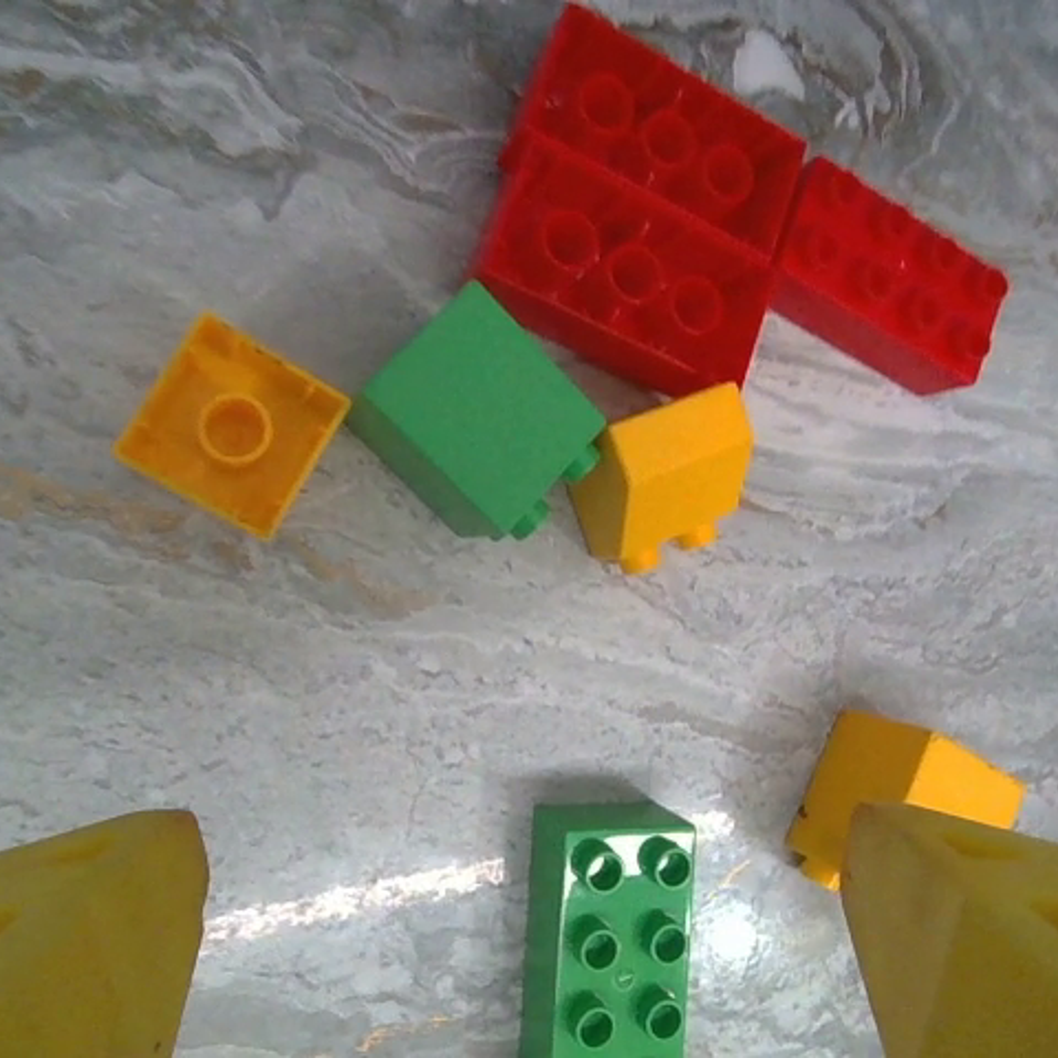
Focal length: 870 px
If the picture were rotated 90 degrees to the left, would the orange brick at column 668, row 470 sit above or below the green square brick at column 472, row 408?
Answer: above
After a horizontal flip of the picture, which one should I tell a viewer is the leftmost, the green square brick at column 472, row 408 or the orange brick at column 668, row 470?
Answer: the orange brick
